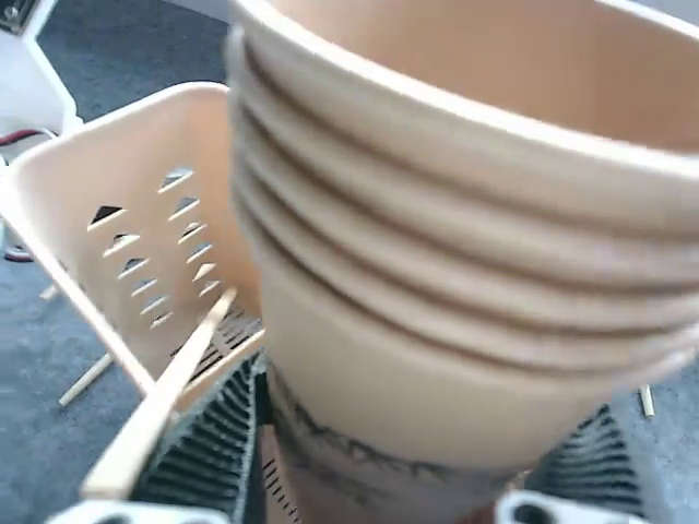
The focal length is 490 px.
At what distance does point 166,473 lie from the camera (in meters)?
0.08

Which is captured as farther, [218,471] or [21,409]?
[21,409]

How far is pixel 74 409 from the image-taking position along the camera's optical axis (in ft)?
0.83

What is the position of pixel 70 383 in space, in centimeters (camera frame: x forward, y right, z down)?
(26.0, -14.4, 6.3)

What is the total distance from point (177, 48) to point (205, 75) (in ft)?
0.14

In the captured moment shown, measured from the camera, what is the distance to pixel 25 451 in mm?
240

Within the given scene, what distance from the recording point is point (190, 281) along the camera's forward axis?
11.27 inches

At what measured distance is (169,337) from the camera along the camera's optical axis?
276mm

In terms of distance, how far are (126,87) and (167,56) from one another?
50mm

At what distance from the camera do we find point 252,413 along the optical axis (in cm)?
9.8

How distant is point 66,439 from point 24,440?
2.0cm

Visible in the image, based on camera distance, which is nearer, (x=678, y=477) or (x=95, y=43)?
(x=678, y=477)

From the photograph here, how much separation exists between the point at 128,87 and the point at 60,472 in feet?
0.93

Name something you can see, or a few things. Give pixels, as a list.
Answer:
- cups (437, 274)

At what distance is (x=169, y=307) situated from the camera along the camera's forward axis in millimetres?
281

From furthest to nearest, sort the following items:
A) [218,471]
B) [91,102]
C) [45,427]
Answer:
[91,102]
[45,427]
[218,471]

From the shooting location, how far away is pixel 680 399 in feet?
0.95

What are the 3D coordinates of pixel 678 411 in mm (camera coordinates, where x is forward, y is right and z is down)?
(285, 192, 85)
